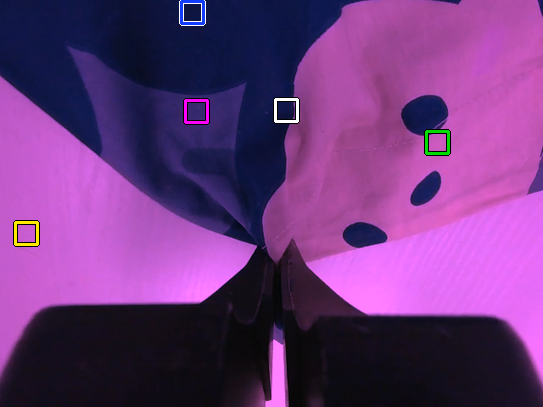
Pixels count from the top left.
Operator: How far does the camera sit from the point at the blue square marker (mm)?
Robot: 101 mm.
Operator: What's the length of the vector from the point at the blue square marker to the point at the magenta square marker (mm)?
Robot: 31 mm.
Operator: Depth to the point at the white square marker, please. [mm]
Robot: 119 mm.
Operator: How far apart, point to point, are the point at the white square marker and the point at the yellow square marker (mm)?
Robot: 119 mm.
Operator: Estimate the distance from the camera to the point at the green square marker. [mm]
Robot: 126 mm.
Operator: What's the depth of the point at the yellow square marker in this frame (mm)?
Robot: 137 mm.
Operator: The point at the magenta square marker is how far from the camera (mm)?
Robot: 118 mm.
